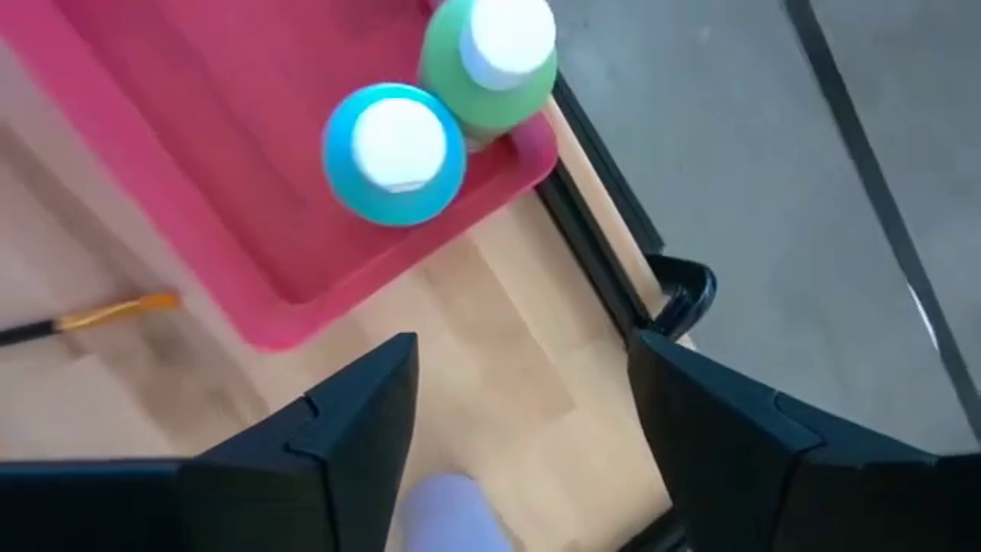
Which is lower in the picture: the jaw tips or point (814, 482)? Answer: point (814, 482)
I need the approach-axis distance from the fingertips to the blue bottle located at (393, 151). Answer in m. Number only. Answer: 0.056
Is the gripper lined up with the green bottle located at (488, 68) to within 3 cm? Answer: no
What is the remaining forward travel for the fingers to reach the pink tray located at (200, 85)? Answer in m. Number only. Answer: 0.204
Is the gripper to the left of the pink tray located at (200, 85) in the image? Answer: no
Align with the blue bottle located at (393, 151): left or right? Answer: left
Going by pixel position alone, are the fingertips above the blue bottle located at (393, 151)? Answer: no
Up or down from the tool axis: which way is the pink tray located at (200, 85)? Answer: up
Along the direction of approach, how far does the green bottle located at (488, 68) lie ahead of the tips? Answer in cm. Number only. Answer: 7.5
